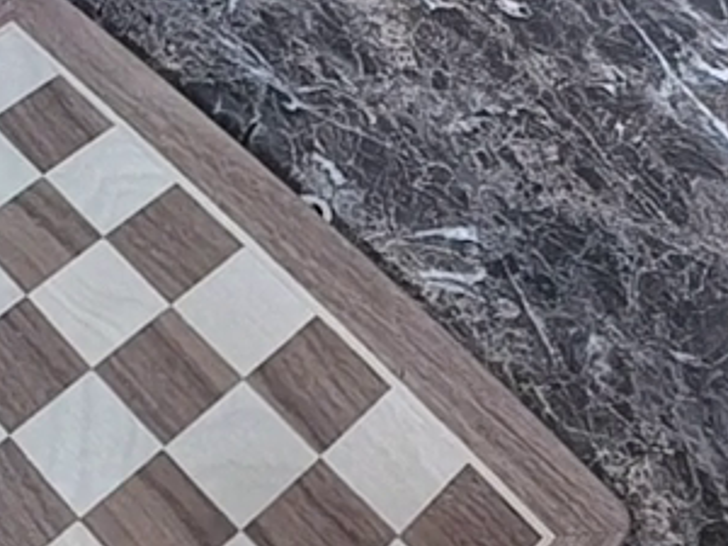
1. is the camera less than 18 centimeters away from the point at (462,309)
No
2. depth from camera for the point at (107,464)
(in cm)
Estimated at 21.0 centimeters.
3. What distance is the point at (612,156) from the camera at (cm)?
33.3 centimeters or so.
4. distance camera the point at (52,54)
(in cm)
That's 27.0 centimeters.
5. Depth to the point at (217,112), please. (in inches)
The point at (217,112) sits about 11.9 inches away.
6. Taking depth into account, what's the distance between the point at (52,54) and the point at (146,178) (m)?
Close to 0.064 meters.
